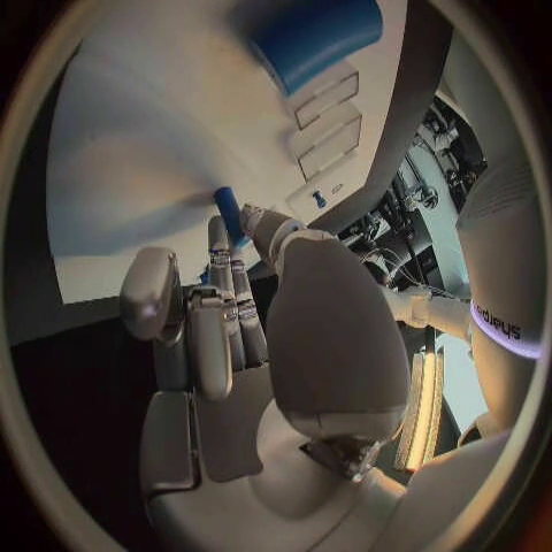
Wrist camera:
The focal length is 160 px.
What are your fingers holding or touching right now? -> My fingers are gripping a small blue cylindrical piece.
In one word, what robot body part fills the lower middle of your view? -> Hand
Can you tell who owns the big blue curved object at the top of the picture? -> No, I can't tell its owner.
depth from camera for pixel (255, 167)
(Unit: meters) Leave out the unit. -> 0.129
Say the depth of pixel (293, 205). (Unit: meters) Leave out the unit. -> 0.226
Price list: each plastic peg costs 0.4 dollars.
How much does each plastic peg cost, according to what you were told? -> 0.4 dollars
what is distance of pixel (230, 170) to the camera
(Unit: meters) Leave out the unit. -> 0.117
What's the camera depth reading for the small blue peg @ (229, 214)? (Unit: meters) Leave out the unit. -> 0.117
